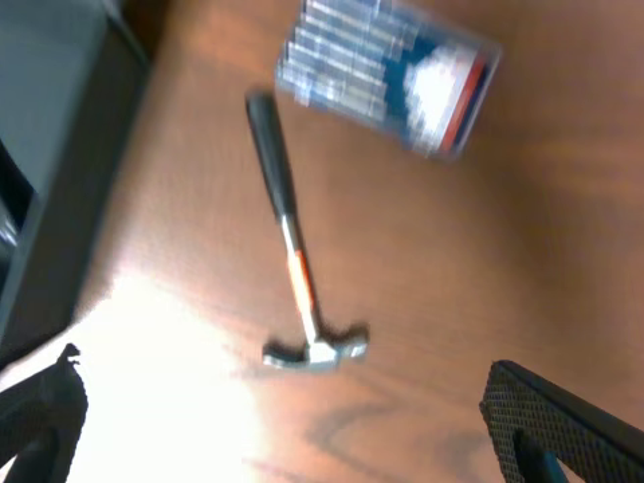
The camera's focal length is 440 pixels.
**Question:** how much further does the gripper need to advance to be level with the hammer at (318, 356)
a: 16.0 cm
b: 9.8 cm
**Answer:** a

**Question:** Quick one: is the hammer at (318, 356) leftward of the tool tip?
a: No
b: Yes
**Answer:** a

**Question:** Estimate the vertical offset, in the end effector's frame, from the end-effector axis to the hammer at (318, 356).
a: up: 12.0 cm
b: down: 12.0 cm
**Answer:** b

